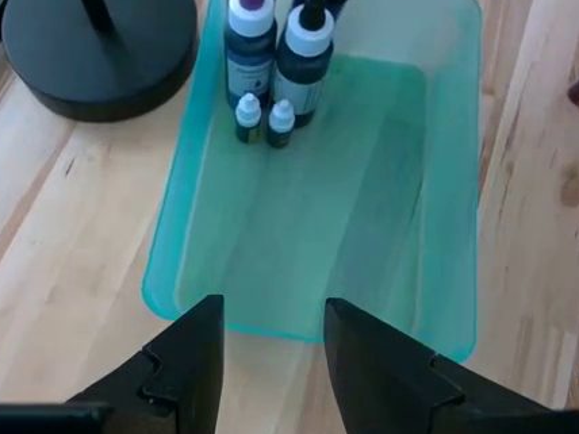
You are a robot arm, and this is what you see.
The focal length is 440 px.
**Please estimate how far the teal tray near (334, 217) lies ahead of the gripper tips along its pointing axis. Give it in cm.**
21.7 cm along the approach axis.

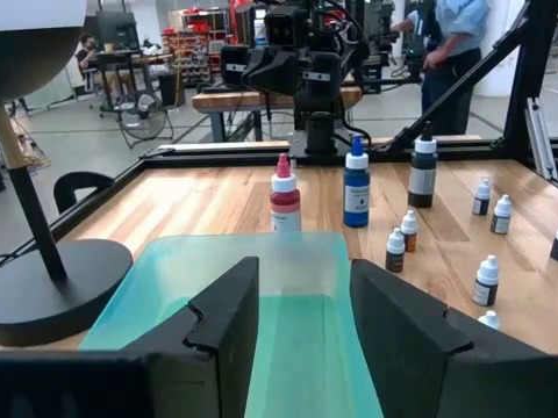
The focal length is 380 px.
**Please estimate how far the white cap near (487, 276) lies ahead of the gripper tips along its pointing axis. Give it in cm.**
20.1 cm along the approach axis.

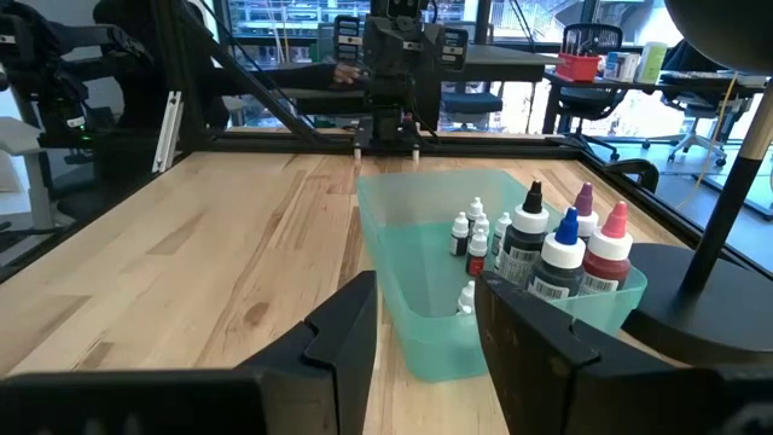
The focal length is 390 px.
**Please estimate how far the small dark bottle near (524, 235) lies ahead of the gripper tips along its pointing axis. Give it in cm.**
19.4 cm along the approach axis.

